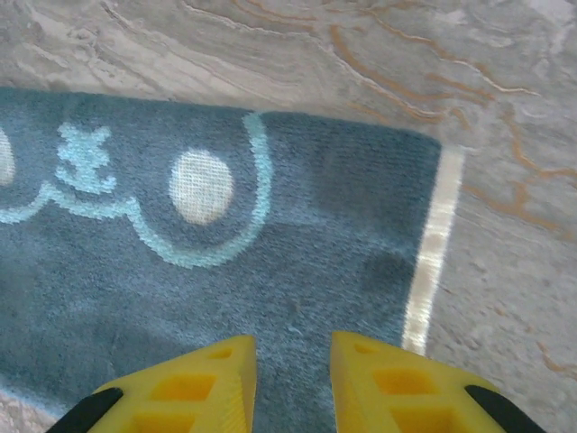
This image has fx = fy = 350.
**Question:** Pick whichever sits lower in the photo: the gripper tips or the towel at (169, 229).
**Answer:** the gripper tips

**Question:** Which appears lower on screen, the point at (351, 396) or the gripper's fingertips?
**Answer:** the point at (351, 396)

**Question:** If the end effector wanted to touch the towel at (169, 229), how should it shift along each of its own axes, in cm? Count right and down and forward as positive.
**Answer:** (-4.5, -1.2, 4.6)

